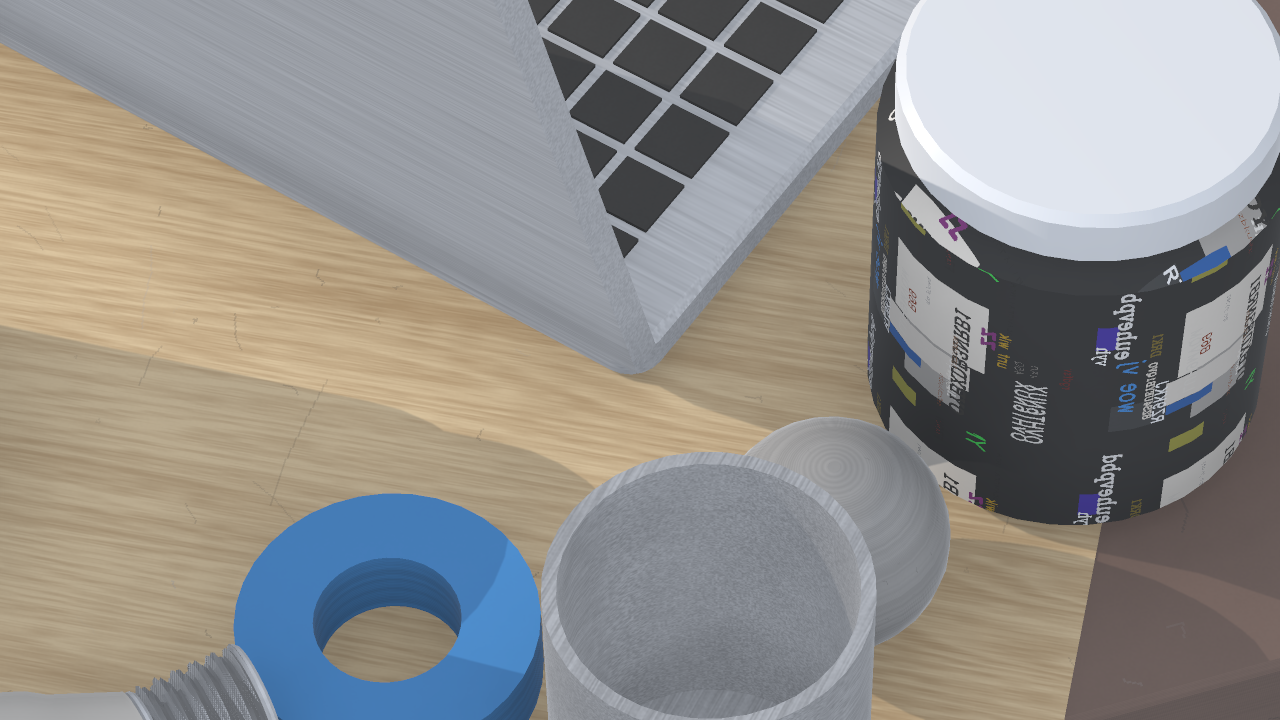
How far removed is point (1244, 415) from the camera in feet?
3.228

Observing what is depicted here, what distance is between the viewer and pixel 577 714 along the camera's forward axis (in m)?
0.872

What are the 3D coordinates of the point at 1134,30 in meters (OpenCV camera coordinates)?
(0.104, -0.069, 0.929)

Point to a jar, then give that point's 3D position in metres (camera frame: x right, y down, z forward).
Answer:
(1075, 247), at (0.089, -0.023, 0.906)

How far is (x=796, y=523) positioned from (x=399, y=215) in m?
0.154

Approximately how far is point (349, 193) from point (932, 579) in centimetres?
16.9

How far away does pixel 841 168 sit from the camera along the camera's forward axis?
1049mm

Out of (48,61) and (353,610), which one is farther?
(48,61)

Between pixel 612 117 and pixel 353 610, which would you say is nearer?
pixel 353 610

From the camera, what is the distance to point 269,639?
0.950m

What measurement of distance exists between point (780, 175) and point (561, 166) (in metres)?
0.130

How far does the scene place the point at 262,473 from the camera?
0.999 m

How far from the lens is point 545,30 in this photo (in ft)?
3.478

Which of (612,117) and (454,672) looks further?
(612,117)

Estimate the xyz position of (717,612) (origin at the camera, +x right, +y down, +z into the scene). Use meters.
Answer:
(0.016, 0.053, 0.934)

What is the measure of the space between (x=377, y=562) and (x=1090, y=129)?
0.182 m

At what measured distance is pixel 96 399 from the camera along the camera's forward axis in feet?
3.320

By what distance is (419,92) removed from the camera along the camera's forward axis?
0.921 m
